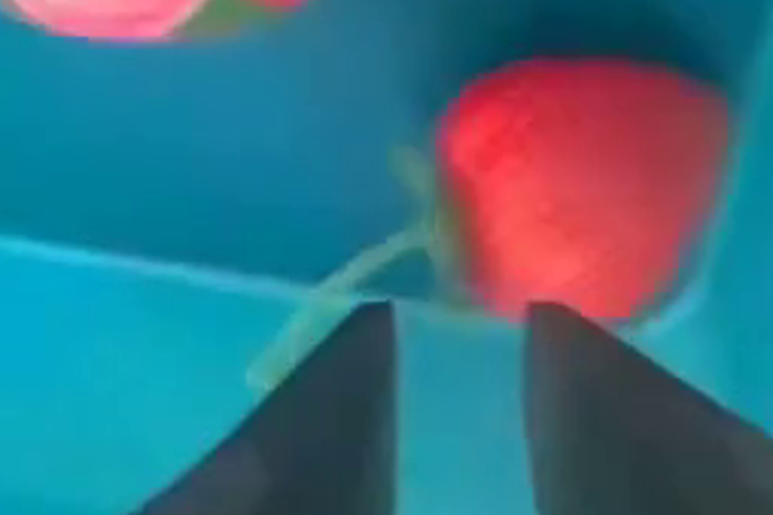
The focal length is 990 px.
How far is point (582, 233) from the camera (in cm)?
13.5
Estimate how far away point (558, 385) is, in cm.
8.9
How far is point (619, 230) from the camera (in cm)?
13.5
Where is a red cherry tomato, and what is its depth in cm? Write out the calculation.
Location: (585, 184)
Endpoints: (462, 93), (504, 314)
Span in the image = √((504 - 462)² + (314 - 93)²) = 225 px
Physical span ≈ 3.3 cm
Distance = focal length × physical span / span in the image = 990 × 3.3 / 225 = 14.5 cm
